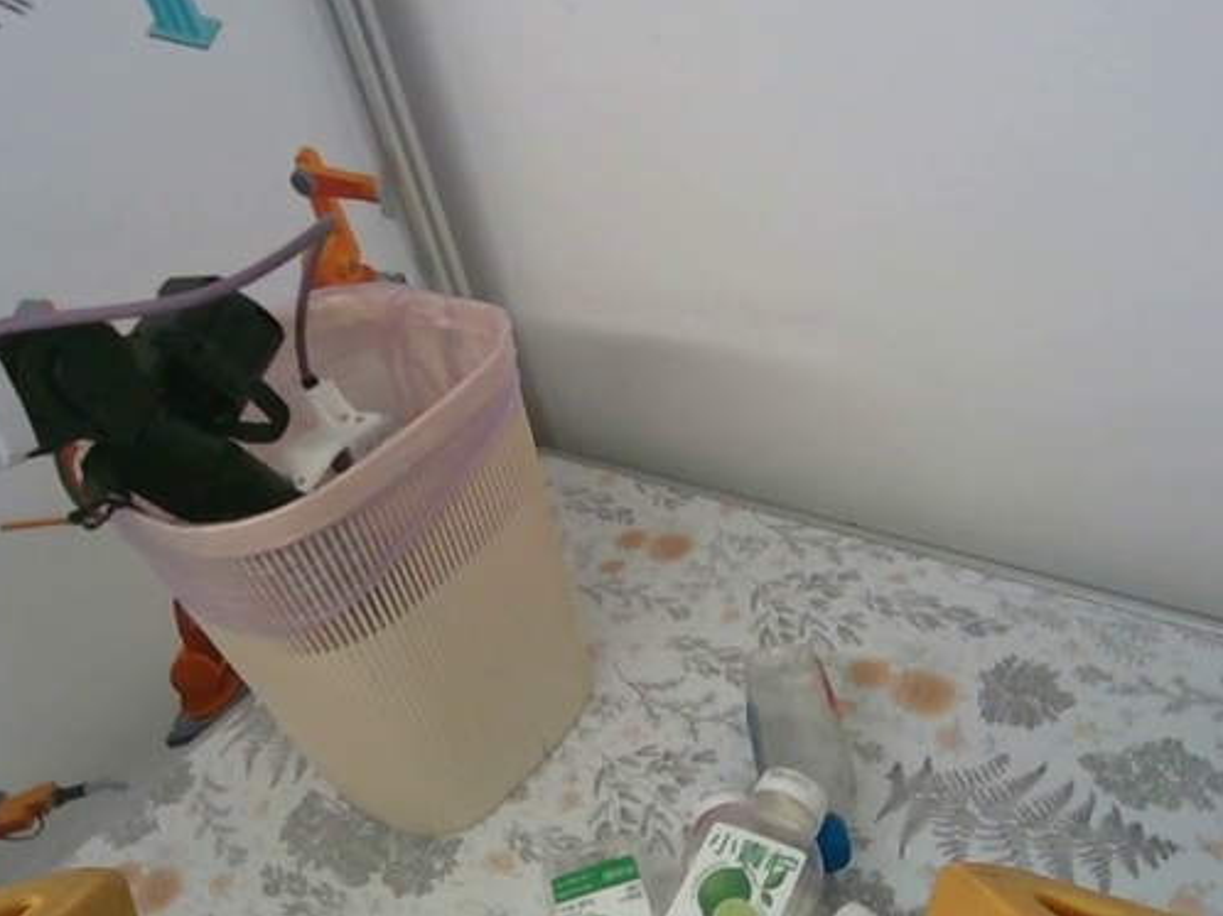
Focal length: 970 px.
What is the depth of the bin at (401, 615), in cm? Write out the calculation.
Real size ≈ 23.3 cm
Opposite edges: (261, 696), (530, 427)
Size in the image = √((530 - 261)² + (696 - 427)²) = 380 px
Depth = focal length × real size / size in the image = 970 × 23.3 / 380 = 59.5 cm
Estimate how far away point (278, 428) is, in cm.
57.5
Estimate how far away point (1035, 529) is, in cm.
72.8
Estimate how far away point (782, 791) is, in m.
0.533
